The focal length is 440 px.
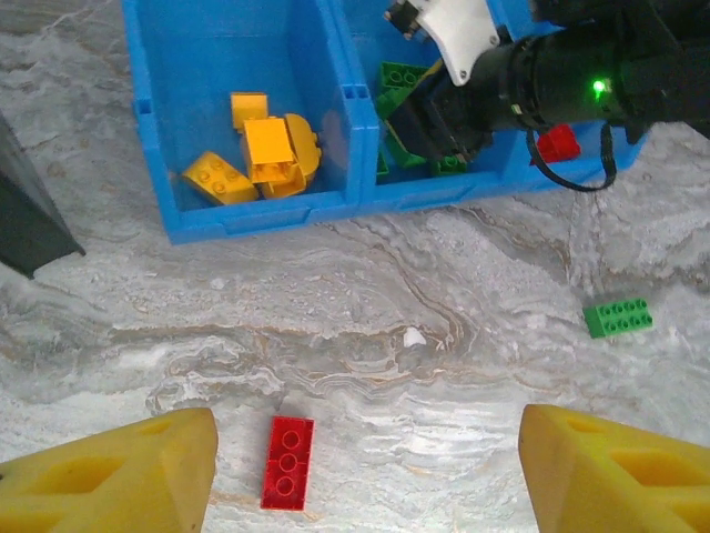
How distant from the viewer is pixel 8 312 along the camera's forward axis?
1.074ft

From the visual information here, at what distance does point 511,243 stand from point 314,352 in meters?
0.235

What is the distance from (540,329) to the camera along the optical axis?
17.09 inches

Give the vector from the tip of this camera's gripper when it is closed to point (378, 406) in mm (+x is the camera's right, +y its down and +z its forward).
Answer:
(15, 85, 281)

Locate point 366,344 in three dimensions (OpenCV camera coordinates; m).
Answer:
(0.006, 0.069, 0.387)

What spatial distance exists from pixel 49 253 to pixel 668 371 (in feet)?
1.940

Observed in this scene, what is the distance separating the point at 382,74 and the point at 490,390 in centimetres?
33.0

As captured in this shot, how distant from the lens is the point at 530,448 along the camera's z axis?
0.290ft

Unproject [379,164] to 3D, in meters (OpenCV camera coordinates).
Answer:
(0.019, -0.098, 0.417)

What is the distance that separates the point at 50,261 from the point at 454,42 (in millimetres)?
347

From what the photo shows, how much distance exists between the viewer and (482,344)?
0.414 m

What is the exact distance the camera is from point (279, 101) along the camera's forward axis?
433 mm

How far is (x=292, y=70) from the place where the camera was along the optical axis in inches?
17.54

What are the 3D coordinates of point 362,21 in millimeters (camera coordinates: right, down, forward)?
(2, -265, 466)

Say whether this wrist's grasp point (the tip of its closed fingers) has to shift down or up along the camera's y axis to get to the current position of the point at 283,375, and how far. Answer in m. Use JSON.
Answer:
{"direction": "down", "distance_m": 0.055}

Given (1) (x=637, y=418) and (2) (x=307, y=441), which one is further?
(1) (x=637, y=418)

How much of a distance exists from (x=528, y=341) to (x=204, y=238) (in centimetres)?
31.6

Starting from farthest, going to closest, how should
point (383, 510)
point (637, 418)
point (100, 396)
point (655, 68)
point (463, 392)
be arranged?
point (637, 418), point (463, 392), point (383, 510), point (100, 396), point (655, 68)

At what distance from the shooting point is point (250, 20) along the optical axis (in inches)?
16.80

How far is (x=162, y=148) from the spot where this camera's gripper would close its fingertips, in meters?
0.264

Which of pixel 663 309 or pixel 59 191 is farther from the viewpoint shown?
pixel 663 309

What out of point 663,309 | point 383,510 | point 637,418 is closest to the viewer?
point 383,510

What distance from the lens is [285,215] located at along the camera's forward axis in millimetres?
353

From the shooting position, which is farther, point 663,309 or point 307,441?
point 663,309

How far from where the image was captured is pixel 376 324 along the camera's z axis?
395mm

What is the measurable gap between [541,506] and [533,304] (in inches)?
15.09

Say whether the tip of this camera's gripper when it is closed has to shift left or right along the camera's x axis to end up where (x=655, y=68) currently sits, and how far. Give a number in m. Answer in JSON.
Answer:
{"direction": "right", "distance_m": 0.136}
